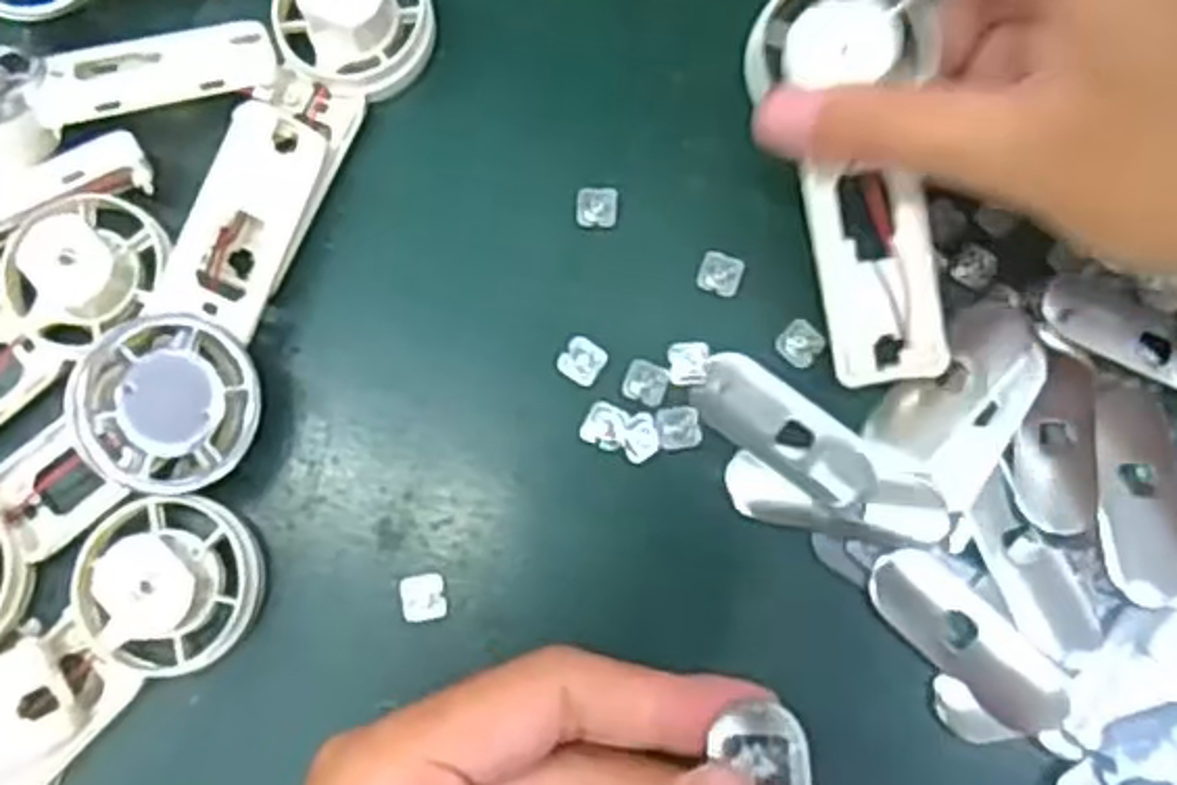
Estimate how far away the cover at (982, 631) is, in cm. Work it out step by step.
Endpoints: (880, 557), (1061, 726)
Real span ≈ 5.7 cm
Apparent span = √((1061 − 880)² + (726 − 557)²) = 248 px
Focal length ≈ 1210 px
Depth = focal length × real span / apparent span = 1210 × 5.7 / 248 = 27.8 cm
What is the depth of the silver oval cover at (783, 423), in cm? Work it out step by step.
Endpoints: (703, 369), (874, 490)
Real span ≈ 5.0 cm
Apparent span = √((874 − 703)² + (490 − 369)²) = 209 px
Depth = focal length × real span / apparent span = 1210 × 5.0 / 209 = 28.9 cm
